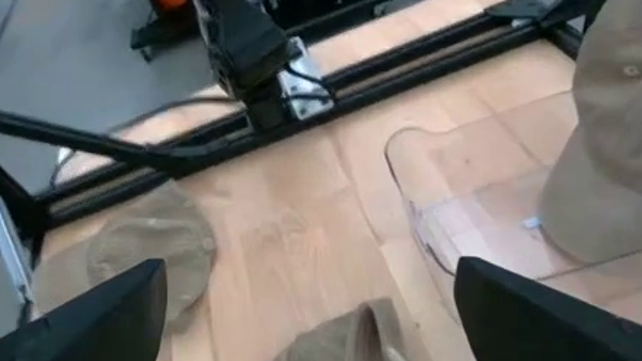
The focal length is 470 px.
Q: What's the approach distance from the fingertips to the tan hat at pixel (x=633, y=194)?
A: 9 inches.
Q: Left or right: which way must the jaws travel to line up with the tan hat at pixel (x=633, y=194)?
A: Right.
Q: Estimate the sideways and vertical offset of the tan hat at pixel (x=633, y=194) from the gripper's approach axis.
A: Right by 11 inches, down by 3 inches.
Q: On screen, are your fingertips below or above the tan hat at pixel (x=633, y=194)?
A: Below.
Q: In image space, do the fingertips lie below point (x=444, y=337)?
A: No.
